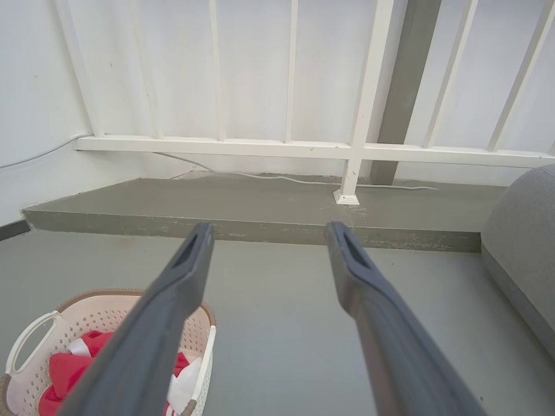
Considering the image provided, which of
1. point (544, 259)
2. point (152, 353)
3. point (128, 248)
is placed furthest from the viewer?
point (128, 248)

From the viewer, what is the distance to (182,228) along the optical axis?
847 millimetres

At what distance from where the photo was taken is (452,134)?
0.91 metres

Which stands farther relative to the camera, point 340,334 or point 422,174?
point 422,174

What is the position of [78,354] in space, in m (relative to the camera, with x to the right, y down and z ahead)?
(-0.325, 0.240, 0.437)

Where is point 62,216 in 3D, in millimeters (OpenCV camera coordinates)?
(-675, 26, 844)

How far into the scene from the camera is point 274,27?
0.91 metres

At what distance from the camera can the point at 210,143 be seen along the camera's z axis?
84.6cm

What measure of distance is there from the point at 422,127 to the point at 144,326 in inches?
45.05

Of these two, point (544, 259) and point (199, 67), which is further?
point (199, 67)

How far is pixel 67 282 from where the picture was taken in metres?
0.69

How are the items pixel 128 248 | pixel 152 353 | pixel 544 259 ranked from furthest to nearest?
pixel 128 248 > pixel 544 259 > pixel 152 353

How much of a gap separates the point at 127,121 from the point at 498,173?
1.36 meters

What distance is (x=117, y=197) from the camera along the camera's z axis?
92.1 centimetres

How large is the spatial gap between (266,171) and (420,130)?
57.5 cm

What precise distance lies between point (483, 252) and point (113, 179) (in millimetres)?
1177

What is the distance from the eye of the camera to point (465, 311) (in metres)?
0.68

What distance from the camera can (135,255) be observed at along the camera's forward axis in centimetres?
79.1

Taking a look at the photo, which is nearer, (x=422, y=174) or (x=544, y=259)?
(x=544, y=259)

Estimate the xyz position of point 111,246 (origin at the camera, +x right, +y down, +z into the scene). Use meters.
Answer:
(-0.498, 0.115, 0.822)

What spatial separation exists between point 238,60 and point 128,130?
0.45 metres

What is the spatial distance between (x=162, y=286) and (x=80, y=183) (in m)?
1.07

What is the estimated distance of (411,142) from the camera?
3.458ft
